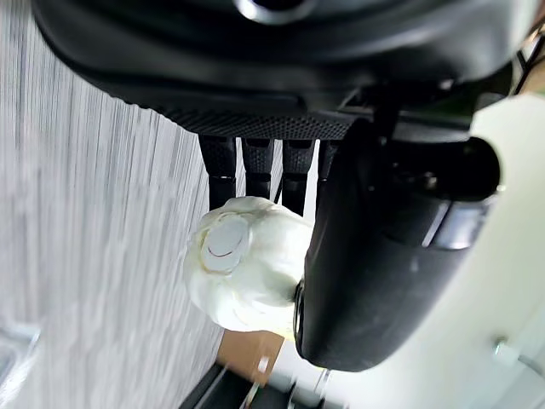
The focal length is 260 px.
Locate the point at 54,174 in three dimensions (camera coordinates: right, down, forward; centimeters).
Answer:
(-67.5, -11.9, 75.0)

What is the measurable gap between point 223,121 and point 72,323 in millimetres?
1276

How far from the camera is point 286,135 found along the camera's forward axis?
0.08 metres

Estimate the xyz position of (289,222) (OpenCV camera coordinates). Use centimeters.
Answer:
(0.2, 0.3, 10.8)

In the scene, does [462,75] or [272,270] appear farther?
[272,270]

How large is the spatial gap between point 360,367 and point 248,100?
8.1 cm

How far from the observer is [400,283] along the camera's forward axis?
57 millimetres

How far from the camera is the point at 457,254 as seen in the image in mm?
52

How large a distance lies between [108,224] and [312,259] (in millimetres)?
1133

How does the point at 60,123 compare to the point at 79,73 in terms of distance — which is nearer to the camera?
the point at 79,73

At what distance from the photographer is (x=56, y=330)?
916 millimetres

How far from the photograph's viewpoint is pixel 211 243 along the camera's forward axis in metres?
0.11

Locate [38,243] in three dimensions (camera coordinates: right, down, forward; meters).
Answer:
(-0.747, 0.086, 0.773)

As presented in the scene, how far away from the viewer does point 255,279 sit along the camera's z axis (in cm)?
10.0

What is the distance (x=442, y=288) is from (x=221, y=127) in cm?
7.3

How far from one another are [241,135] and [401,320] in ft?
0.24

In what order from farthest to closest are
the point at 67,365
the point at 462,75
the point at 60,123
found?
the point at 67,365 → the point at 60,123 → the point at 462,75

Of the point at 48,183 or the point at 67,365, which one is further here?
the point at 67,365

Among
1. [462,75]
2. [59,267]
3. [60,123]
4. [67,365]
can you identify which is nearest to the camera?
[462,75]

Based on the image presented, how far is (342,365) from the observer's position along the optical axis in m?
0.08

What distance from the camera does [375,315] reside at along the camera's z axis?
0.06 m

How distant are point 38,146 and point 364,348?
0.95m

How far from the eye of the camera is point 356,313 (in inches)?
2.54
